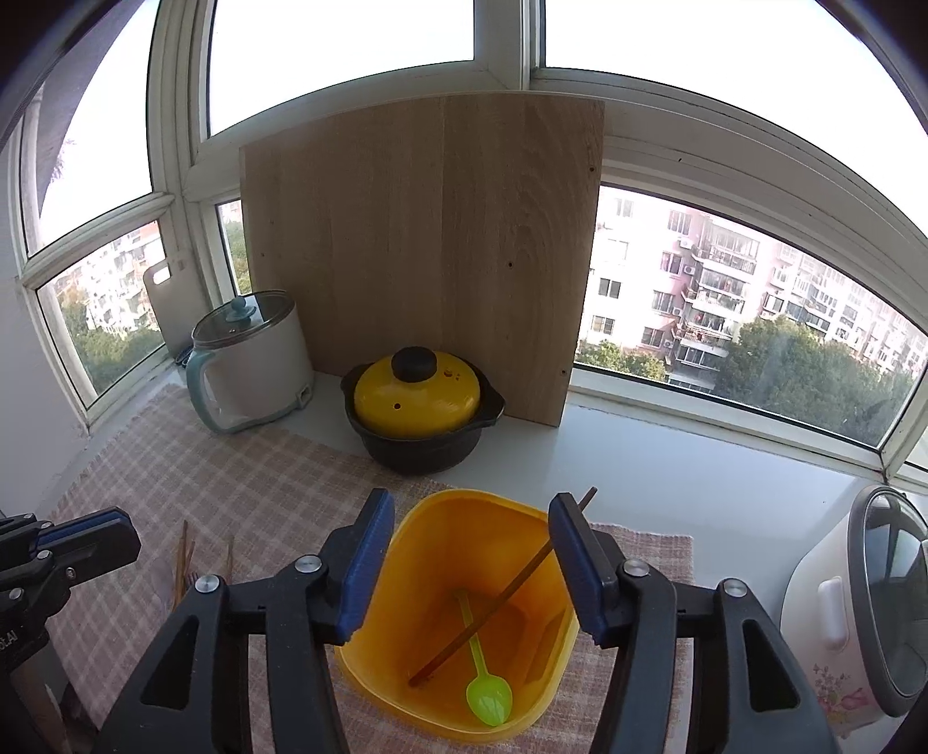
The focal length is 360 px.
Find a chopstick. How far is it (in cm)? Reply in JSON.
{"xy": [533, 564], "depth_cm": 20.1}
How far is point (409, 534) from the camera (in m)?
0.210
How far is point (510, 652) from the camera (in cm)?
25.2
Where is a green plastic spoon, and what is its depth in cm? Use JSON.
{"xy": [488, 692], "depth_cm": 14.6}
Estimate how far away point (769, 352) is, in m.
0.401
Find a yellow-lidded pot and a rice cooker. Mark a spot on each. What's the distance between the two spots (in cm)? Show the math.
Yellow-lidded pot: at (417, 394), depth: about 37.2 cm
Rice cooker: at (249, 370), depth: about 41.2 cm
Difference across the image: about 24.1 cm
Depth difference = 41.2 - 37.2 = 4.0 cm
Straight-line distance = sqrt(difference across the image^2 + depth difference^2) = sqrt(24.1^2 + 4.0^2) = 24.4 cm
